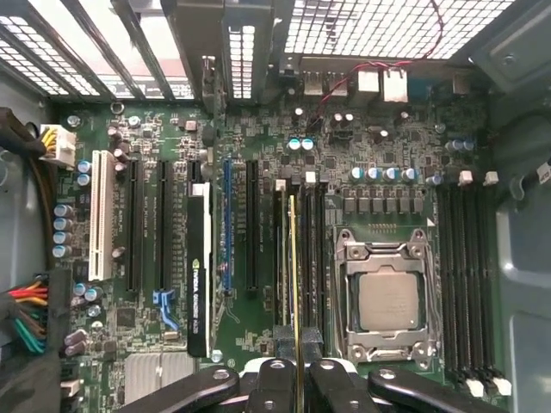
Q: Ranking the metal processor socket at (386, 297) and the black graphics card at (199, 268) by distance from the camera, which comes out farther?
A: That's the metal processor socket.
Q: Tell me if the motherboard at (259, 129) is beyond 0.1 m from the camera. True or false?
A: true
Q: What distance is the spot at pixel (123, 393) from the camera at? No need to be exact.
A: The depth is 0.23 m.
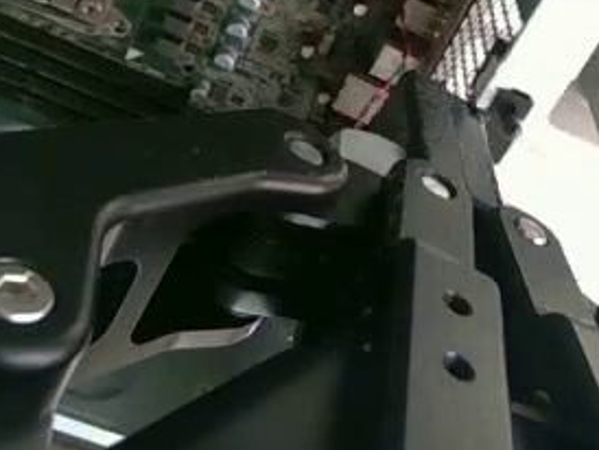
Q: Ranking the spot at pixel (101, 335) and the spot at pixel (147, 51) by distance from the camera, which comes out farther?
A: That's the spot at pixel (147, 51).
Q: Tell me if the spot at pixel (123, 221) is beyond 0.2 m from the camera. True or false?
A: false
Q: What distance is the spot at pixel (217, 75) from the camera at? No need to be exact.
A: The depth is 0.37 m.
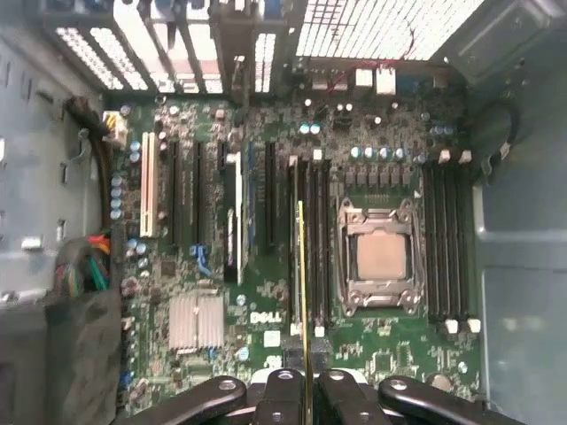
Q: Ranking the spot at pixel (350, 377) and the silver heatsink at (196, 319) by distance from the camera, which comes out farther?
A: That's the silver heatsink at (196, 319).
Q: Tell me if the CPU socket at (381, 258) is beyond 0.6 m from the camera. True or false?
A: false
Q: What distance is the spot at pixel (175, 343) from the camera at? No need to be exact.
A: The depth is 0.28 m.
